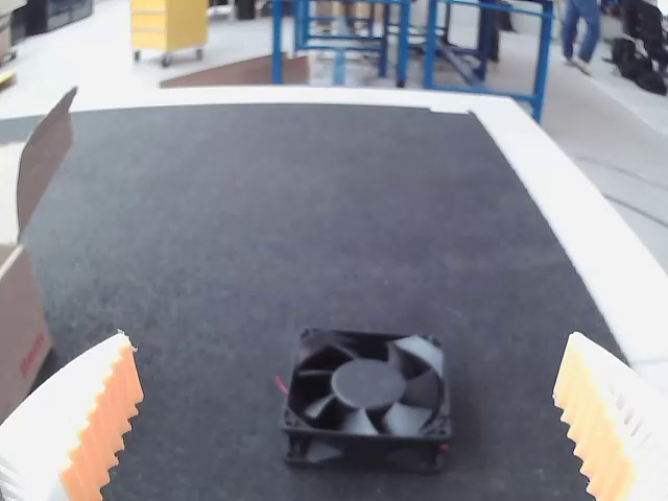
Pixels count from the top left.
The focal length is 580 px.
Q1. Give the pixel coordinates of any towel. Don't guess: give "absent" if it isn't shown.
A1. absent

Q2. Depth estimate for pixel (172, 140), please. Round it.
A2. Depth: 77 centimeters.

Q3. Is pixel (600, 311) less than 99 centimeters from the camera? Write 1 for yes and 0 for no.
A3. 1

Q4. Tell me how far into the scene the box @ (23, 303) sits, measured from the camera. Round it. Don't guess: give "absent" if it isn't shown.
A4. About 33 centimeters.

